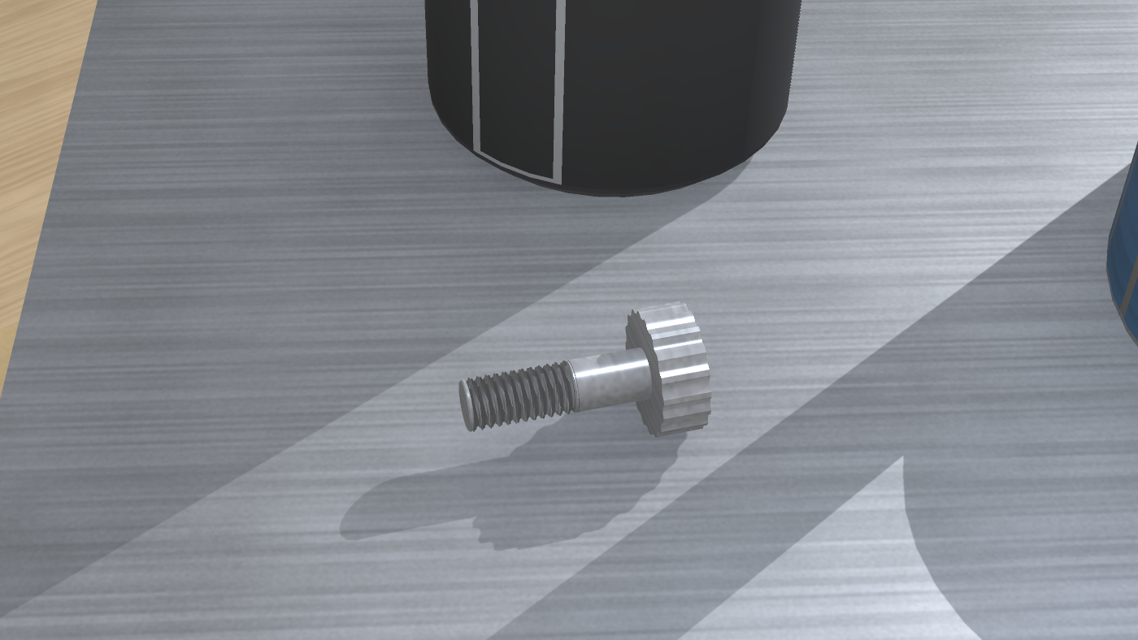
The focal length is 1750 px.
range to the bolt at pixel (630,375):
25 cm
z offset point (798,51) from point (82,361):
7 cm
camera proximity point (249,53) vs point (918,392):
point (918,392)
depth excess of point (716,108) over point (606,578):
5 cm
